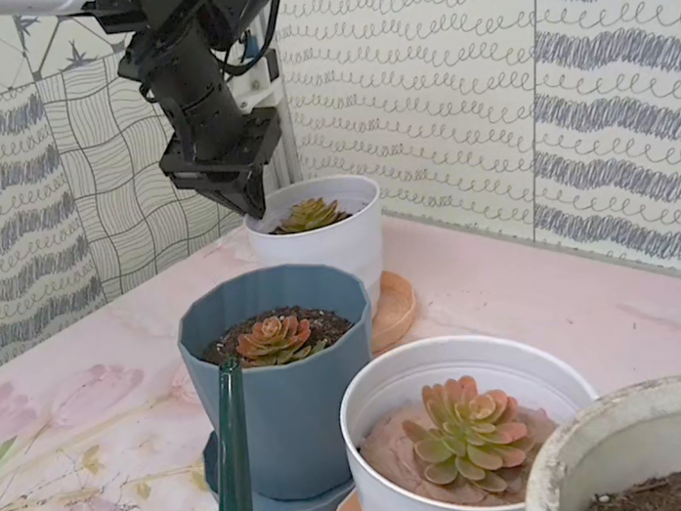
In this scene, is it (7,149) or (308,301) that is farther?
(7,149)

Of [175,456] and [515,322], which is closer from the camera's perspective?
[175,456]

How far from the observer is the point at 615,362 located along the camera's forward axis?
1.869ft

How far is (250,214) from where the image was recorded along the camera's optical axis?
0.632 meters

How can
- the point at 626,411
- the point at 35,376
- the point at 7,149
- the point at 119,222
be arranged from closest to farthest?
the point at 626,411 < the point at 35,376 < the point at 7,149 < the point at 119,222

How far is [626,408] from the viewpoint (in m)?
0.314

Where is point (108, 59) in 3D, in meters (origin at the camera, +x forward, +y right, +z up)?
(0.797, -0.289, 0.223)

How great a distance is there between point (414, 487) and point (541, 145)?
0.482 metres

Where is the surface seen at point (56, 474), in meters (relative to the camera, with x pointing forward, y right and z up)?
(0.529, -0.251, -0.179)

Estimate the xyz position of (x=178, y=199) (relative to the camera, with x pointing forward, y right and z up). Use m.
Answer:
(0.906, -0.232, 0.071)

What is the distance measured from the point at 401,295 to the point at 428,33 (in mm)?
281

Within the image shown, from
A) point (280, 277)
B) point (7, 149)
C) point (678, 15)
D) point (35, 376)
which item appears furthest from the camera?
point (7, 149)

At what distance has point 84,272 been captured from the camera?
0.811 metres

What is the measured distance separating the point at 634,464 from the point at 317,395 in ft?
0.577

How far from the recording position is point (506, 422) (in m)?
0.359

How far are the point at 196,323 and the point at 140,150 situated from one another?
0.435 m

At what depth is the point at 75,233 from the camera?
2.607 feet

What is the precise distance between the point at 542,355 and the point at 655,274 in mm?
332

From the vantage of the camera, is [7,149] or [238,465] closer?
[238,465]

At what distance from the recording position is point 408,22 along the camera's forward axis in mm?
798

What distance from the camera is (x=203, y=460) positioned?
49.2 centimetres

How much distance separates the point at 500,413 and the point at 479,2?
0.493 metres

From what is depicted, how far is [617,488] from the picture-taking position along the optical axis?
12.48 inches
